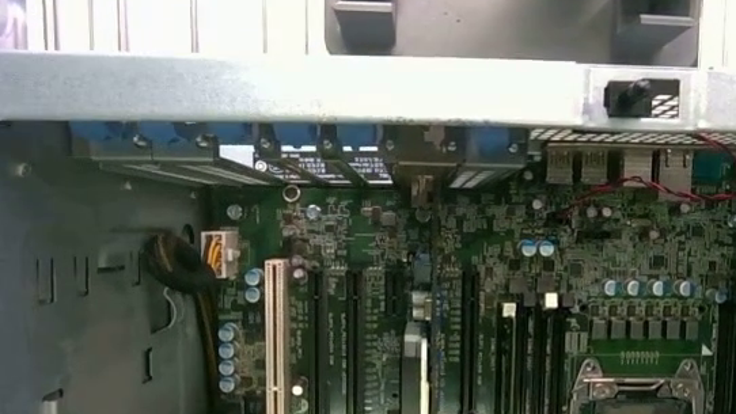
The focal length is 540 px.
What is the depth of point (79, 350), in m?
0.182
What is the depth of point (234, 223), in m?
0.283
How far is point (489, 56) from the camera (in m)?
0.296
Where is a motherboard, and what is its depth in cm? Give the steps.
Position in the image: (545, 304)
Endpoints: (220, 328), (717, 331)
Span in the image = √((717 − 220)² + (331 − 328)²) = 497 px
Real span ≈ 27.1 cm
Distance = focal length × real span / span in the image = 540 × 27.1 / 497 = 29.4 cm
